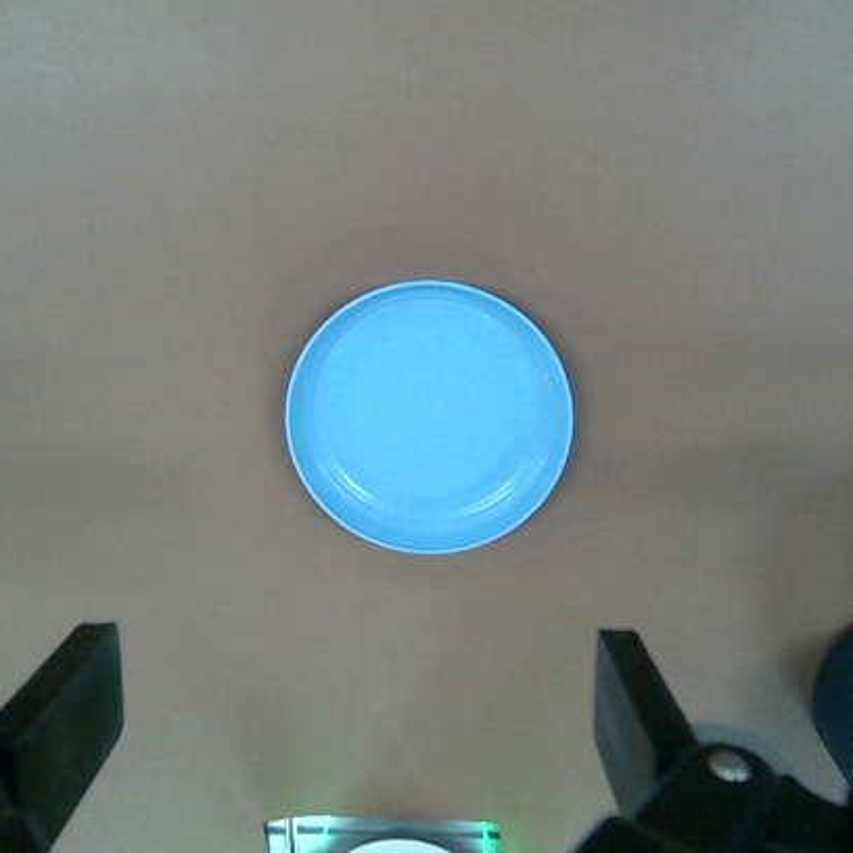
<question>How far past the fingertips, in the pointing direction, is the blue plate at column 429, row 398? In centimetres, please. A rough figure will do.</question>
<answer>41 centimetres</answer>
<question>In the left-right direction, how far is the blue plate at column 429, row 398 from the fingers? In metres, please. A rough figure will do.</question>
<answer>right by 0.02 metres</answer>
